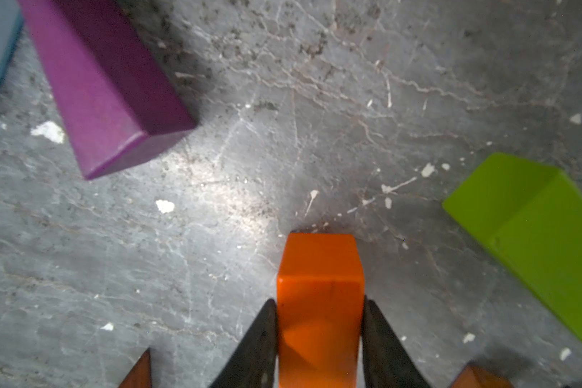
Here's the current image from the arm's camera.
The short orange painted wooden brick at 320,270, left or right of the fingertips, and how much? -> From here, 0.2cm left.
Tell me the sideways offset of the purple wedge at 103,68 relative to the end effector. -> Maybe 6.2cm left.
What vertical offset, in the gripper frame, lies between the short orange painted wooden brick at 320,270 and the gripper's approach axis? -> Go 2.3cm up.
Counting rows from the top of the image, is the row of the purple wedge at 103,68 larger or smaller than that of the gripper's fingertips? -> The row number is smaller for the purple wedge at 103,68.
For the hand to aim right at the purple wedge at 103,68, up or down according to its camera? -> Go up.
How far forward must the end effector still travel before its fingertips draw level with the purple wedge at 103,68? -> About 0.8cm, forward only.
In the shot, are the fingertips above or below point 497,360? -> The fingertips appear above point 497,360 in the shot.
